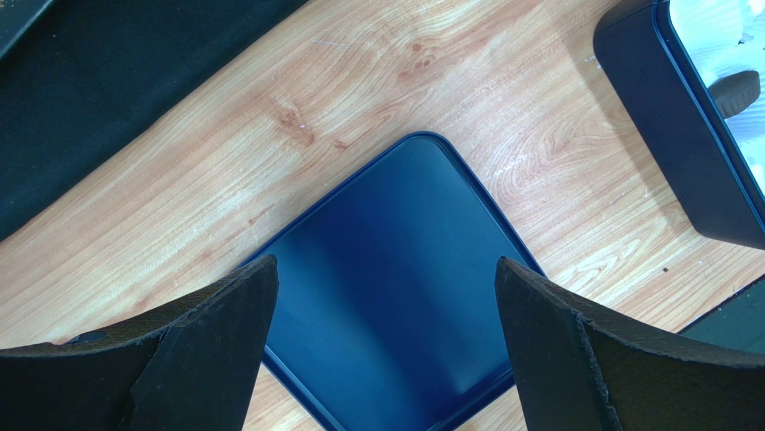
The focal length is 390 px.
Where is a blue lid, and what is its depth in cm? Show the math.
Pixel: (386, 351)
Endpoints: (289, 389), (508, 223)
Size in the image = sqrt((508 - 289)^2 + (389 - 223)^2) = 275 px
Actual size: about 19.1 cm
Distance from the camera = focal length * actual size / size in the image = 390 * 19.1 / 275 = 27.1 cm
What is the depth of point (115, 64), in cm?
22.2
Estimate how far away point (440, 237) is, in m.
0.27
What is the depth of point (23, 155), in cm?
22.4
